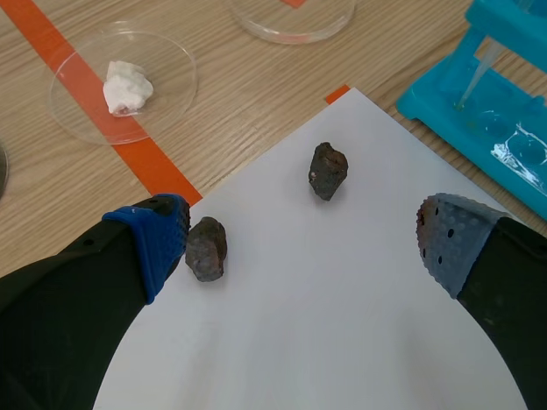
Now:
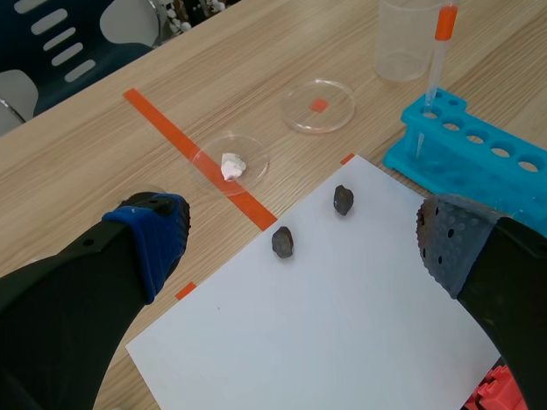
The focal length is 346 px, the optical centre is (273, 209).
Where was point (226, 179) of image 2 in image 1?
[113, 111]
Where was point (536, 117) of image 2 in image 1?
out of view
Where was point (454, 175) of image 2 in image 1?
[527, 142]
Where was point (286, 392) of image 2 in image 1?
out of view
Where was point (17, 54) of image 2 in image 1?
out of view
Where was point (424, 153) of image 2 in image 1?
[474, 96]
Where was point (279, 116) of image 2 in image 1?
[224, 6]
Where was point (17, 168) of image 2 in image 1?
out of view
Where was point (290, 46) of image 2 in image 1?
out of view
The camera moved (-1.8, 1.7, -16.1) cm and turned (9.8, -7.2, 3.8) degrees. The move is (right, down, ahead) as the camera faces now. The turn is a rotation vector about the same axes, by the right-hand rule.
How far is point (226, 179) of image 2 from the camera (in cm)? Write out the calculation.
Match in image 1: (113, 111)
Lens distortion: small
Corrected for the turn = (113, 111) rotated by (-9.8, 7.2, -3.8) degrees = (163, 184)
Shift in x = 163 - 226 = -63 px
Pixels from centre = 163 - 273 = -110 px
Depth = (focal length * move right - pixels from centre * move ahead) / shift = (346 * (-1.8) - (-110) * (-16.1)) / (-63) = (-622.8 - 1771) / (-63) = -2393.8 / (-63) = 38.0 cm
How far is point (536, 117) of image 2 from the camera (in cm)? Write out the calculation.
Match in image 1: out of view, so can't triangulate
Depth: about 37.8 cm
